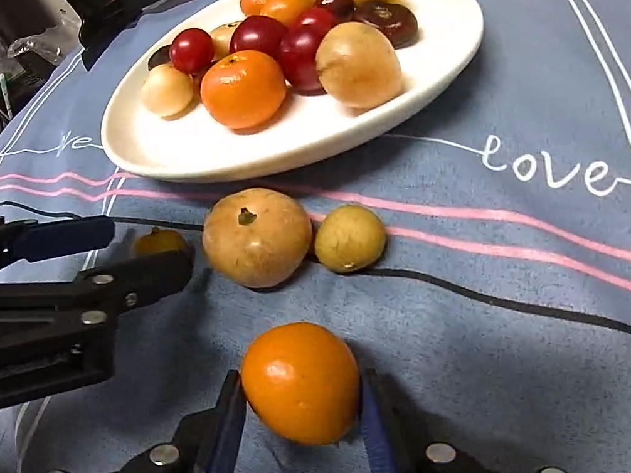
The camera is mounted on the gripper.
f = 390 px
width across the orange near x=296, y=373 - 3.4 cm
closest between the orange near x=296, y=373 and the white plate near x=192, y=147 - the orange
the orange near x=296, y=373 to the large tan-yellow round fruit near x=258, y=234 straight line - 6.0 cm
